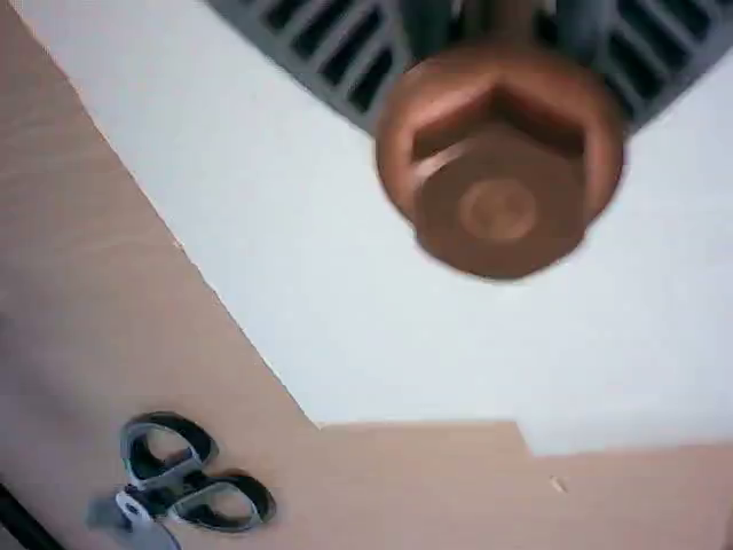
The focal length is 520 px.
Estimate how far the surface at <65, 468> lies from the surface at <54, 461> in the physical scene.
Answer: Roughly 0.5 cm.
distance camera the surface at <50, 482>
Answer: Roughly 21.6 cm.
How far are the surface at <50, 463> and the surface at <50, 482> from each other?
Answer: Roughly 0.8 cm.
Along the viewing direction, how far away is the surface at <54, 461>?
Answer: Roughly 21.5 cm.
